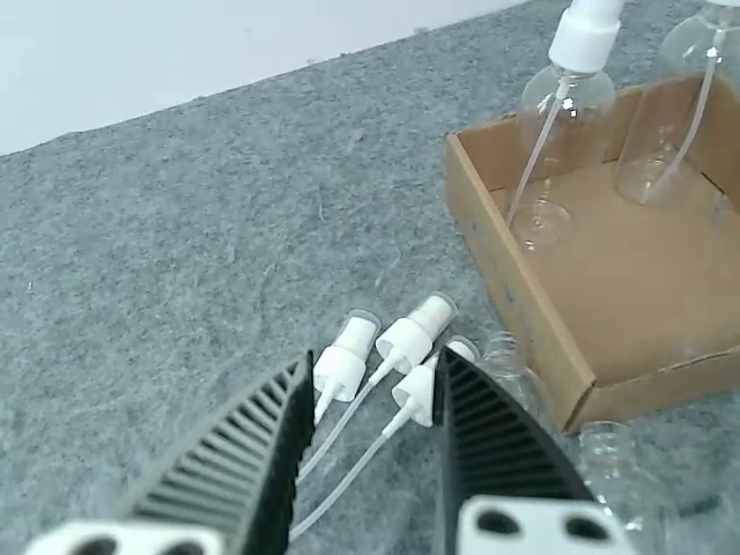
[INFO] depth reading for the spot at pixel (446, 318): 9.5 in
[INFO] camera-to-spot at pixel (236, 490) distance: 3.3 in
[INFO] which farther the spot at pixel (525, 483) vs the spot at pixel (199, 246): the spot at pixel (199, 246)
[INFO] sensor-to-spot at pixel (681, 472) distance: 7.9 in
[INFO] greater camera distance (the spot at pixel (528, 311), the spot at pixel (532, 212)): the spot at pixel (532, 212)
